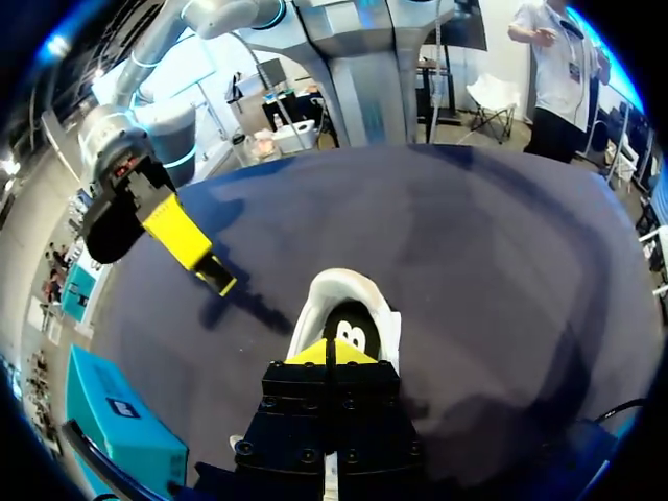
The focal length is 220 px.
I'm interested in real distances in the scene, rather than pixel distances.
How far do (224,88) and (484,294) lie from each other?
140.02 inches

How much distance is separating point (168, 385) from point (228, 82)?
11.253 feet

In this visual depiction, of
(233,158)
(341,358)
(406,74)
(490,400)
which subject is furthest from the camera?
(233,158)

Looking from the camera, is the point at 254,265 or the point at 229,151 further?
the point at 229,151

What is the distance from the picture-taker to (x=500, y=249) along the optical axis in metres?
0.244

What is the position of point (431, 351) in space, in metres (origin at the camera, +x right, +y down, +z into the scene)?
(0.108, 0.103, 0.207)

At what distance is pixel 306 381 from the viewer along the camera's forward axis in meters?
0.073

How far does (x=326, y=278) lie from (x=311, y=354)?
0.215 ft

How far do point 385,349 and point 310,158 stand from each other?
0.465 metres

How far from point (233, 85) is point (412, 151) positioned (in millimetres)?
2920

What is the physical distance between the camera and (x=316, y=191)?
404mm

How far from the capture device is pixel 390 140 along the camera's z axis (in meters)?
0.713

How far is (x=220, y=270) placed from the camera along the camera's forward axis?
0.646 ft

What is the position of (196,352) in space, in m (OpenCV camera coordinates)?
(-0.210, 0.150, 0.273)

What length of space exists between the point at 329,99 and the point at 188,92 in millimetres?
2903

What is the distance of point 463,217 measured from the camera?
11.40 inches

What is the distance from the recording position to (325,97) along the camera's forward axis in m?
0.658

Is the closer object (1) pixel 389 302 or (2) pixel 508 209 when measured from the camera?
(1) pixel 389 302

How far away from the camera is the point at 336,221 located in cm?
34.6

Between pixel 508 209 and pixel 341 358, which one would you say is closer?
pixel 341 358

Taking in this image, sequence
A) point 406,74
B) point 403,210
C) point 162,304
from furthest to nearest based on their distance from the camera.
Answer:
1. point 406,74
2. point 162,304
3. point 403,210

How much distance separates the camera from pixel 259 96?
205.5 centimetres

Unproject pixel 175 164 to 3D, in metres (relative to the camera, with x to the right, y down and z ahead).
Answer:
(-0.256, -0.150, 0.273)
